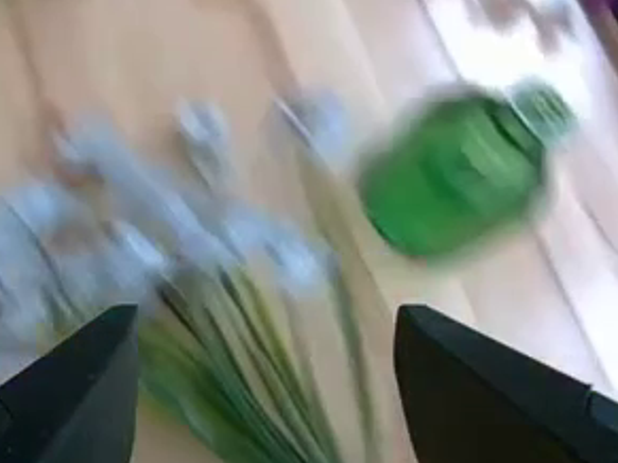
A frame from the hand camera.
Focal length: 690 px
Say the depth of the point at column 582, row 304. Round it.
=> about 34 cm
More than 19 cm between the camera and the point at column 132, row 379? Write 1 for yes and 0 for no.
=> 0
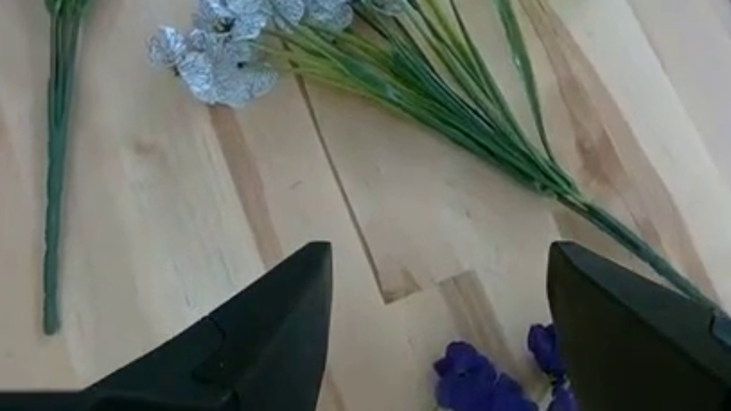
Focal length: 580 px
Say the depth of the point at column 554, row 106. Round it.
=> about 28 cm
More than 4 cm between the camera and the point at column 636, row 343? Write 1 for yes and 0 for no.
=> 1
